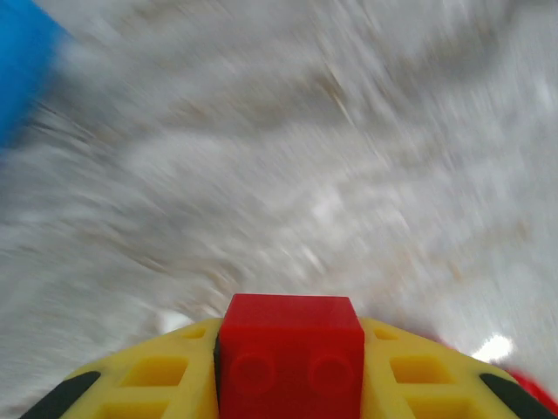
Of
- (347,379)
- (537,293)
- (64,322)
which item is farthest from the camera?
(64,322)

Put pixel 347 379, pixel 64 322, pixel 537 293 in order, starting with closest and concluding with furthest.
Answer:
pixel 347 379
pixel 537 293
pixel 64 322

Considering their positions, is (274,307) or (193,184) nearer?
(274,307)

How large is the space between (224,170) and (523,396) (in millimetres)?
216

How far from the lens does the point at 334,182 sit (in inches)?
9.38

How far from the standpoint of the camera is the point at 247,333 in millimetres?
73

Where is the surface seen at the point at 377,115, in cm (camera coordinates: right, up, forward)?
(6.7, 6.7, 24.2)

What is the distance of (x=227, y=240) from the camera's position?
23.9 centimetres

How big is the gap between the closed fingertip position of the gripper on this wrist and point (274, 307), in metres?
0.015

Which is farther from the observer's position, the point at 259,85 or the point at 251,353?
the point at 259,85

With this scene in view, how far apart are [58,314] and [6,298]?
1.69 inches

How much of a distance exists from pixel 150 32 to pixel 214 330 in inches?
10.47

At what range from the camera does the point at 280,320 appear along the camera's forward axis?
7.6cm

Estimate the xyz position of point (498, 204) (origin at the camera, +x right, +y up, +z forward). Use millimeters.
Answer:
(144, 4, 227)

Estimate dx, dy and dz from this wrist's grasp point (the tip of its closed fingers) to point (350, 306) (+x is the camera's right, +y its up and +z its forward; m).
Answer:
(0.016, 0.011, -0.008)

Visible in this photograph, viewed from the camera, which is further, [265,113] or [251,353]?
[265,113]

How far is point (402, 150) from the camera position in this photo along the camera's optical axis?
23.7 cm

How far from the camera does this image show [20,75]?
233mm

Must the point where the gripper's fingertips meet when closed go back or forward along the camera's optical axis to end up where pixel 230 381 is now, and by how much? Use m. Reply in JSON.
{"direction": "back", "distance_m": 0.022}

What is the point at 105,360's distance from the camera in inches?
2.65

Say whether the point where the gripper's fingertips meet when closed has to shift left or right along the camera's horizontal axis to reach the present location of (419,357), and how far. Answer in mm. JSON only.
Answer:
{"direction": "right", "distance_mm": 26}

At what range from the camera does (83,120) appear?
262mm

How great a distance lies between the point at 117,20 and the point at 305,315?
0.971 ft

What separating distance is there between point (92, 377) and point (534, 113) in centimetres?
28.7

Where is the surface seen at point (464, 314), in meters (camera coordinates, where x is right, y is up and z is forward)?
(0.117, -0.067, 0.219)

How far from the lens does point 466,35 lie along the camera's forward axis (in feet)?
0.805

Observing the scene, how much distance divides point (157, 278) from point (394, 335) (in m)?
0.198
